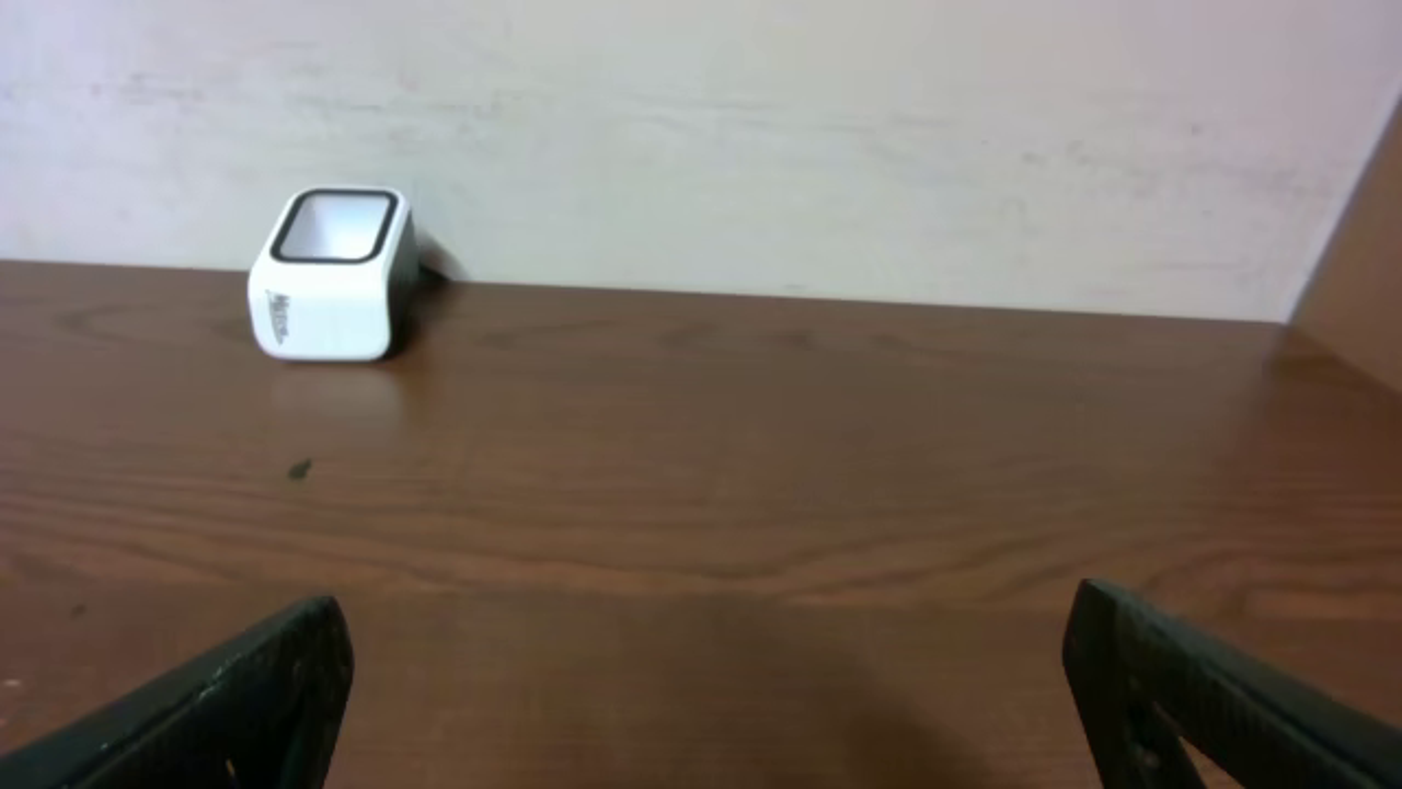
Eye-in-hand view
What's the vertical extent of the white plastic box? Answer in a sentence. I'd say 3.4 inches.
